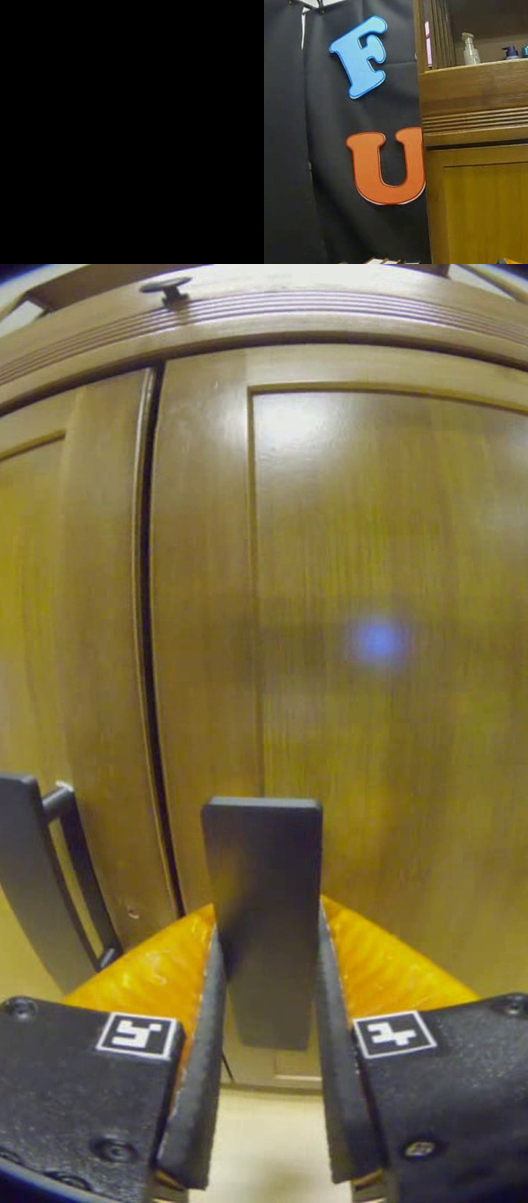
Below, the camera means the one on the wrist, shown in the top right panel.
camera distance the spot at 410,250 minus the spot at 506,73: 51.3cm
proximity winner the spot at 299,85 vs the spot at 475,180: the spot at 475,180
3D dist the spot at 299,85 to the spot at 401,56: 40.2cm
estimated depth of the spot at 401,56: 99.0cm
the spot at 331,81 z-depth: 106.3cm
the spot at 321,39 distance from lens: 109.6cm
